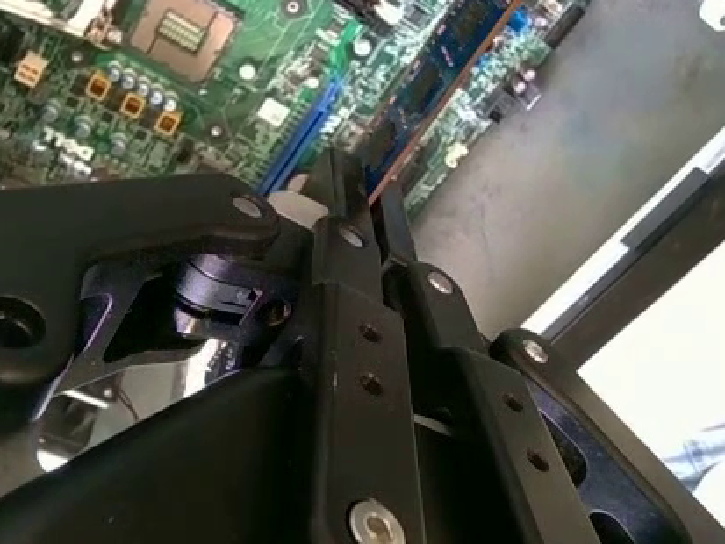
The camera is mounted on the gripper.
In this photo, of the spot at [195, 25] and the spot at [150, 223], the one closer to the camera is the spot at [150, 223].
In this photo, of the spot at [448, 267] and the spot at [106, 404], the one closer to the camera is the spot at [106, 404].
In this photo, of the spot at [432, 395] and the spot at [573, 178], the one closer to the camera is the spot at [432, 395].
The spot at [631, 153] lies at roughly 26.9 cm from the camera.
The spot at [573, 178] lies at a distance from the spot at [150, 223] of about 23.3 cm.
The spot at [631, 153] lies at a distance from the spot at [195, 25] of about 19.9 cm.
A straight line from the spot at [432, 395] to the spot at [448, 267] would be 25.1 cm long.
